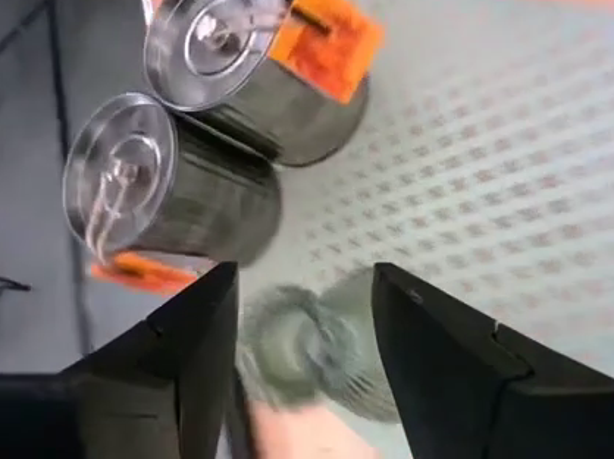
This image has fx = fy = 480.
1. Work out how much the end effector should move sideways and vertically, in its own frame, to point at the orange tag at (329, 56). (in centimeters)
right: 1.8 cm and up: 4.4 cm
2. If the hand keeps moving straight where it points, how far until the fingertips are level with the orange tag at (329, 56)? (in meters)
approx. 0.109 m
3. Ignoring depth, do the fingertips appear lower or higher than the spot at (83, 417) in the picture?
higher
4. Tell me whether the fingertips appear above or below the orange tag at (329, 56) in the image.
below
